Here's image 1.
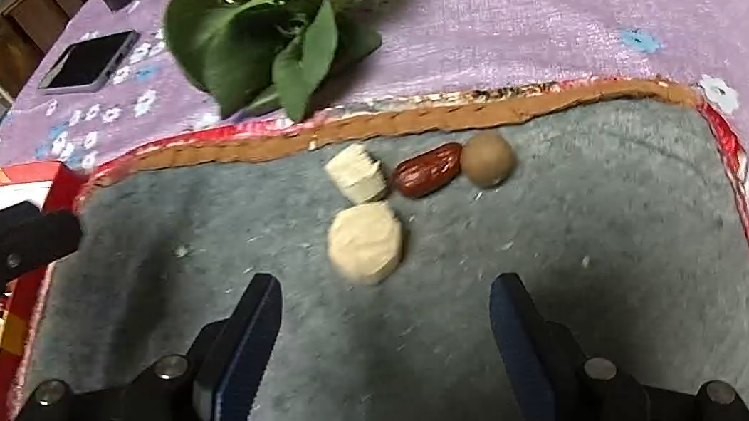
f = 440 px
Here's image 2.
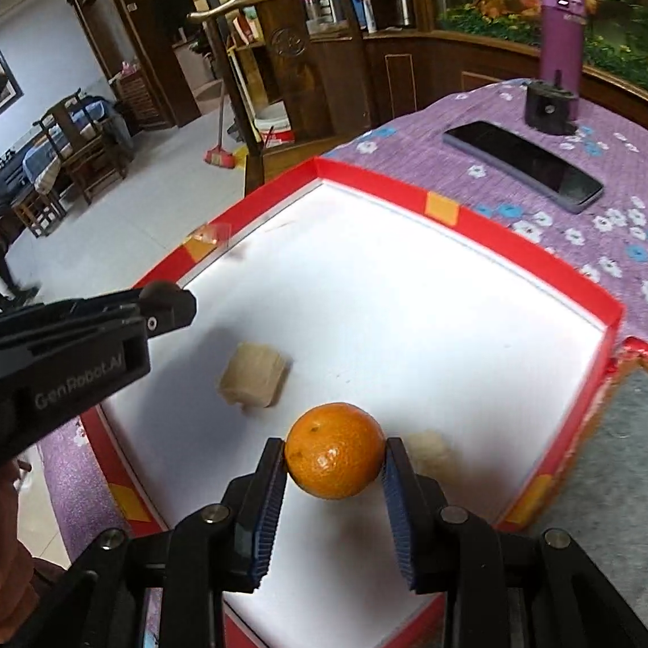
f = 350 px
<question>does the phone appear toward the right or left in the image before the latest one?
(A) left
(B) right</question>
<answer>(A)</answer>
